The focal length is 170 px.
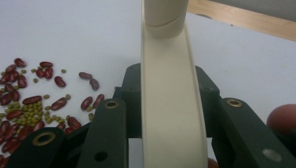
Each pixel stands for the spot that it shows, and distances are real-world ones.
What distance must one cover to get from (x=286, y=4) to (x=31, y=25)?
1474 mm

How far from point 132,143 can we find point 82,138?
93mm

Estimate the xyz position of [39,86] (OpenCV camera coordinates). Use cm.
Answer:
(-11.9, 0.3, 18.9)

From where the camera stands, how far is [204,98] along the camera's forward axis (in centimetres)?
8.0

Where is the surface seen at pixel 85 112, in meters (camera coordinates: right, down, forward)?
(-0.063, 0.028, 0.174)

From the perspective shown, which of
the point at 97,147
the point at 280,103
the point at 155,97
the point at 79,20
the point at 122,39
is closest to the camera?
the point at 97,147

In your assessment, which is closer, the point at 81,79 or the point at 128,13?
the point at 81,79

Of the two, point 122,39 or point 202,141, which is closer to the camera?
point 202,141

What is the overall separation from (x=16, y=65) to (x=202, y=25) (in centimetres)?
26.2

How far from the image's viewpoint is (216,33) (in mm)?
260

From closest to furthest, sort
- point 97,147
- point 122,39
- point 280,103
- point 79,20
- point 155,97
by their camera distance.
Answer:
point 97,147 < point 155,97 < point 280,103 < point 122,39 < point 79,20

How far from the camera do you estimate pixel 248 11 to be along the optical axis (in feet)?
1.067

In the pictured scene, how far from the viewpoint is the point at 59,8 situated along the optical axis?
0.280 m

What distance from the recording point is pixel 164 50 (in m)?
0.087

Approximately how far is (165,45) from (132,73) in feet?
0.081

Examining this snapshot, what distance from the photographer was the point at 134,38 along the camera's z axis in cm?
24.5

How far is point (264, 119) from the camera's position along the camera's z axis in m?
0.176

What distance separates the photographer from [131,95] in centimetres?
8.1

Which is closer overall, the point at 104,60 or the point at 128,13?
the point at 104,60

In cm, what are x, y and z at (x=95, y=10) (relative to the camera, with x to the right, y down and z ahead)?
(-8.8, -12.3, 28.2)

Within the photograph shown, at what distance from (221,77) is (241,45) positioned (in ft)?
0.253

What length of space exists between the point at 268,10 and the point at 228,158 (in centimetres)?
151.9

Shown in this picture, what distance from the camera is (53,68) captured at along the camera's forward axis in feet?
0.671
